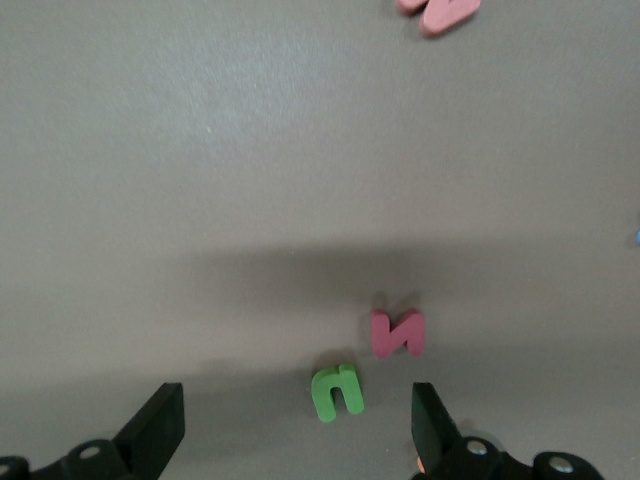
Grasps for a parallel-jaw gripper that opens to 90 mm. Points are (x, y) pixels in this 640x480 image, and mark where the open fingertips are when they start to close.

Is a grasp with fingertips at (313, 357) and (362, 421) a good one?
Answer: Yes

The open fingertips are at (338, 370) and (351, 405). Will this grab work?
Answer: No

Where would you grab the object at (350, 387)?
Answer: [[291, 400], [380, 379]]

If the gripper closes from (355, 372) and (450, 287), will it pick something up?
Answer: No

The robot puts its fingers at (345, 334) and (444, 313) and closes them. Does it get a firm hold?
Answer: Yes

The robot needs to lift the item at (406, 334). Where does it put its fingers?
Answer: [[348, 334], [443, 328]]

